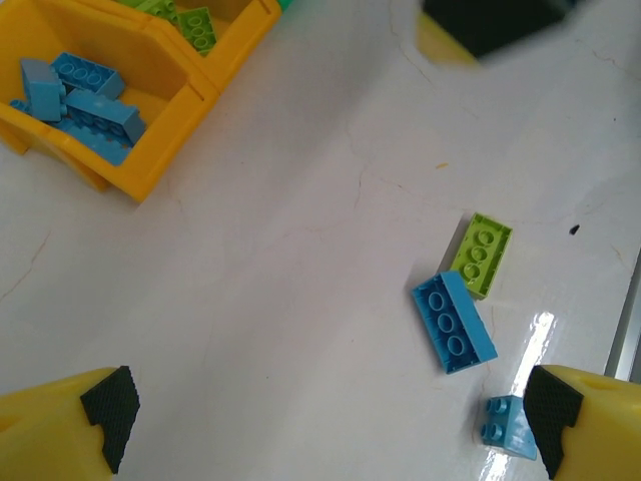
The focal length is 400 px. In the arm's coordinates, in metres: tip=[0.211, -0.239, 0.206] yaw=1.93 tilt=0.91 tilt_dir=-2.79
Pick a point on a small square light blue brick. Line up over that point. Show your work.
Small square light blue brick: at (504, 429)
Spot straight below the gripper: (327, 417)
Error right in the image ≈ 0.107 m
Error up in the image ≈ -0.009 m
Image right, in the arm's axes = (cos(yaw), sin(yaw)) = (cos(1.93), sin(1.93)) = (-0.352, 0.936)
Image up, in the arm's axes = (-sin(yaw), cos(yaw)) = (-0.936, -0.352)
Move = error right × image right + error up × image up = 0.107 × (-0.352, 0.936) + (-0.009) × (-0.936, -0.352) = (-0.029, 0.103) m
Goal = tip + move = (0.211, -0.239) + (-0.029, 0.103) = (0.182, -0.136) m
Distance to move = √((-0.029)² + 0.103²) = 0.107 m
Lined up before the move (within 0.02 m)? 0.107 ≥ 0.02, so no
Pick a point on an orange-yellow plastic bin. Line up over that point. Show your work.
Orange-yellow plastic bin: at (150, 150)
Spot straight below the gripper: (327, 417)
Error right in the image ≈ -0.136 m
Error up in the image ≈ 0.190 m
Image right, in the arm's axes = (cos(yaw), sin(yaw)) = (cos(1.93), sin(1.93)) = (-0.352, 0.936)
Image up, in the arm's axes = (-sin(yaw), cos(yaw)) = (-0.936, -0.352)
Move = error right × image right + error up × image up = -0.136 × (-0.352, 0.936) + 0.190 × (-0.936, -0.352) = (-0.130, -0.194) m
Goal = tip + move = (0.211, -0.239) + (-0.130, -0.194) = (0.081, -0.433) m
Distance to move = √((-0.130)² + (-0.194)²) = 0.234 m
Lined up before the move (within 0.02 m)? 0.234 ≥ 0.02, so no
